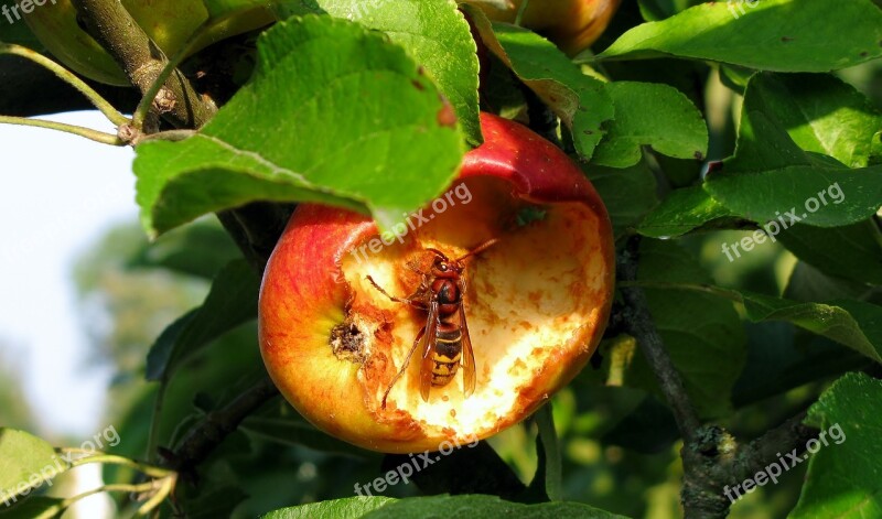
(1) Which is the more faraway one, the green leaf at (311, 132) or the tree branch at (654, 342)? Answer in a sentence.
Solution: In terms of distance to the camera, between the green leaf at (311, 132) and the tree branch at (654, 342) the larger belongs to the tree branch.
